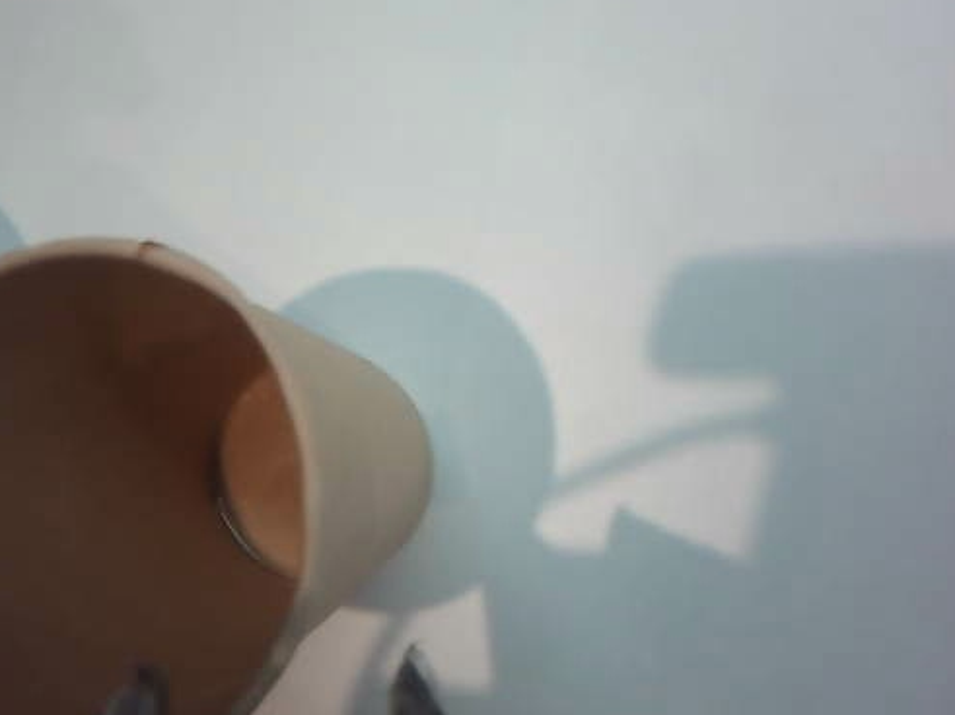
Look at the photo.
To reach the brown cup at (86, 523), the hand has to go left.
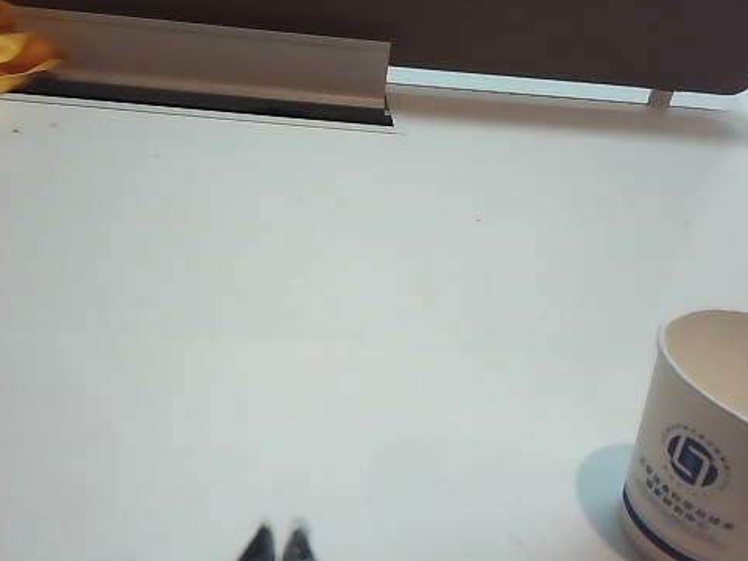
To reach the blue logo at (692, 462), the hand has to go right.
